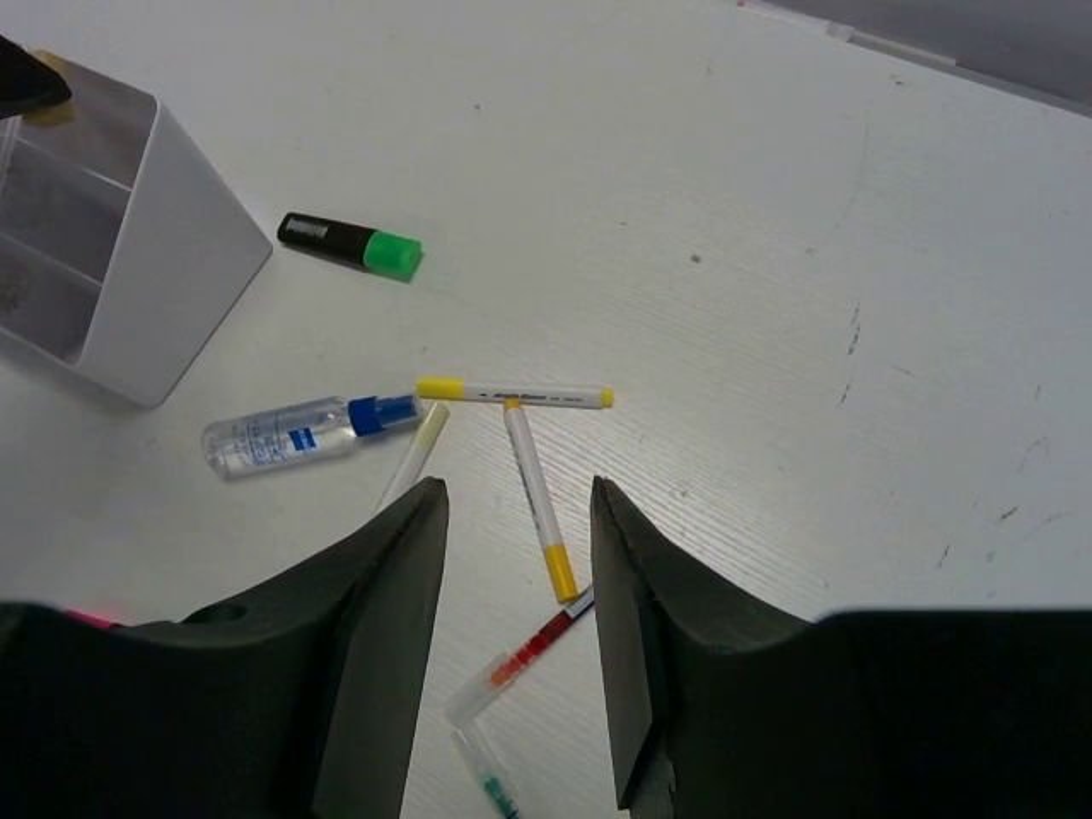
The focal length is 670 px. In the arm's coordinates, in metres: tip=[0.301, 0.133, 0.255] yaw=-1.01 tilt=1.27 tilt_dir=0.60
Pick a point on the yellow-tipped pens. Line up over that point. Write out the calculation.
Yellow-tipped pens: pixel (543, 504)
Going straight down, the gripper lands at: (579, 609)
Error right in the image ≈ -0.021 m
Error up in the image ≈ 0.059 m
Image right, in the arm's axes = (cos(yaw), sin(yaw)) = (cos(-1.01), sin(-1.01)) = (0.532, -0.847)
Image up, in the arm's axes = (-sin(yaw), cos(yaw)) = (0.847, 0.532)
Move = error right × image right + error up × image up = -0.021 × (0.532, -0.847) + 0.059 × (0.847, 0.532) = (0.039, 0.049) m
Goal = tip + move = (0.301, 0.133) + (0.039, 0.049) = (0.340, 0.182) m
Distance to move = √(0.039² + 0.049²) = 0.063 m
Already lined up (within 0.02 m)? 0.063 ≥ 0.02, so no
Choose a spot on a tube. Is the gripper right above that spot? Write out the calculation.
Tube: pixel (306, 432)
Going straight down, the gripper lands at: (579, 609)
Error right in the image ≈ -0.159 m
Error up in the image ≈ 0.098 m
Image right, in the arm's axes = (cos(yaw), sin(yaw)) = (cos(-1.01), sin(-1.01)) = (0.532, -0.847)
Image up, in the arm's axes = (-sin(yaw), cos(yaw)) = (0.847, 0.532)
Move = error right × image right + error up × image up = -0.159 × (0.532, -0.847) + 0.098 × (0.847, 0.532) = (-0.002, 0.187) m
Goal = tip + move = (0.301, 0.133) + (-0.002, 0.187) = (0.299, 0.320) m
Distance to move = √((-0.002)² + 0.187²) = 0.187 m
Lined up (within 0.02 m)? 0.187 ≥ 0.02, so no
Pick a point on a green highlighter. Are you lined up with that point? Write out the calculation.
Green highlighter: pixel (350, 244)
Going straight down, the gripper lands at: (579, 609)
Error right in the image ≈ -0.153 m
Error up in the image ≈ 0.237 m
Image right, in the arm's axes = (cos(yaw), sin(yaw)) = (cos(-1.01), sin(-1.01)) = (0.532, -0.847)
Image up, in the arm's axes = (-sin(yaw), cos(yaw)) = (0.847, 0.532)
Move = error right × image right + error up × image up = -0.153 × (0.532, -0.847) + 0.237 × (0.847, 0.532) = (0.119, 0.256) m
Goal = tip + move = (0.301, 0.133) + (0.119, 0.256) = (0.420, 0.389) m
Distance to move = √(0.119² + 0.256²) = 0.282 m
Lined up (within 0.02 m)? 0.282 ≥ 0.02, so no
